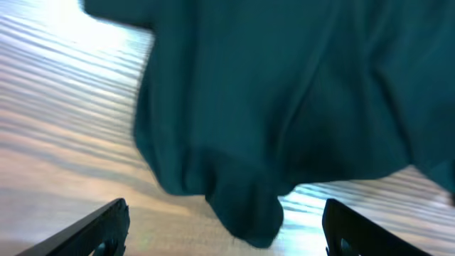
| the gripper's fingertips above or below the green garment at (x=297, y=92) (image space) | Below. |
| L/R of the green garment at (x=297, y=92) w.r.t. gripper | Right. |
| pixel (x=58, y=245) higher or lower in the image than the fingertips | Lower. |
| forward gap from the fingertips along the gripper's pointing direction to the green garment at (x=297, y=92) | 14.4 cm. |
